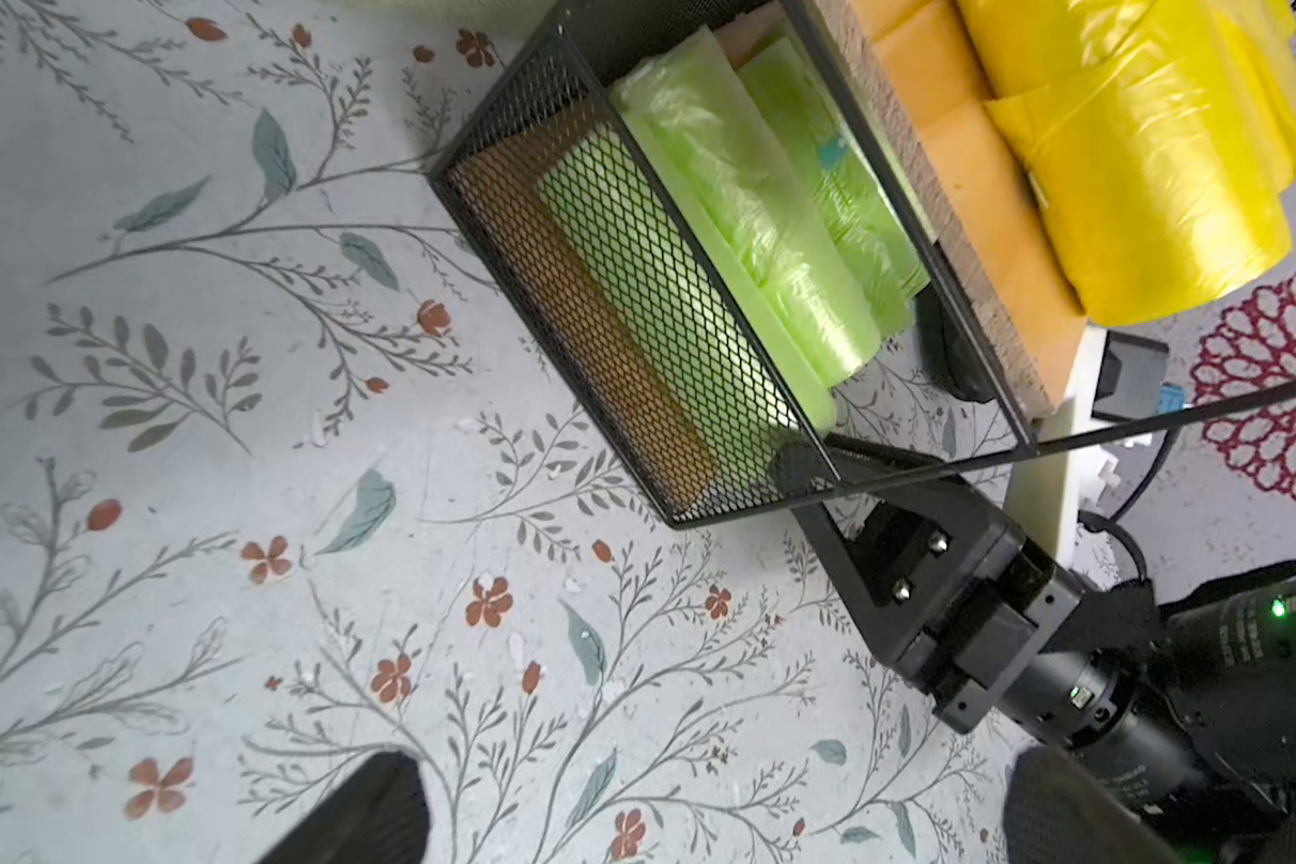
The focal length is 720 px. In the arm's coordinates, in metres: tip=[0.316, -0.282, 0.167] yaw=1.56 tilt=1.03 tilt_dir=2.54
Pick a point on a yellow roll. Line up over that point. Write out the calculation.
Yellow roll: pixel (1125, 77)
Spot straight below the gripper: (358, 710)
Offset right in the image ≈ 0.091 m
Offset up in the image ≈ 0.134 m
Image right, in the arm's axes = (cos(yaw), sin(yaw)) = (cos(1.56), sin(1.56)) = (0.011, 1.000)
Image up, in the arm's axes = (-sin(yaw), cos(yaw)) = (-1.000, 0.011)
Move = offset right * image right + offset up * image up = 0.091 * (0.011, 1.000) + 0.134 * (-1.000, 0.011) = (-0.133, 0.092) m
New position = tip + move = (0.316, -0.282) + (-0.133, 0.092) = (0.183, -0.190) m
Distance to move = sqrt((-0.133)^2 + 0.092^2) = 0.162 m
Lined up before moving (within 0.02 m)? 0.162 >= 0.02, so no
